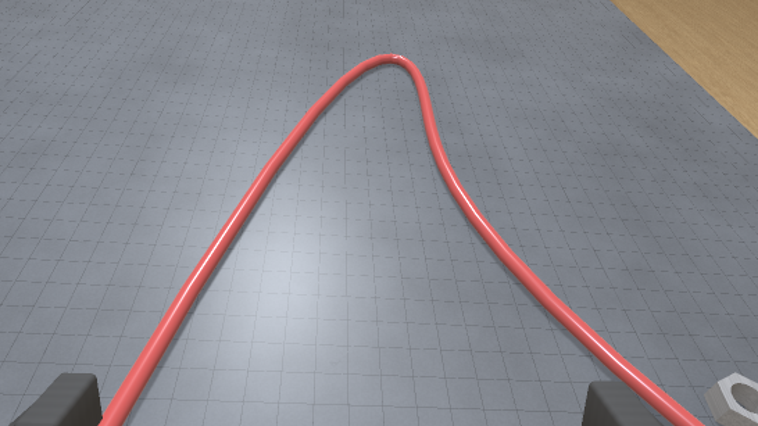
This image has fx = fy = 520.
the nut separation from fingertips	147 millimetres.
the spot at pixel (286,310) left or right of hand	Left.
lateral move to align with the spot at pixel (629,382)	93 millimetres to the right.
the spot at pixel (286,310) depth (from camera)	183 millimetres.
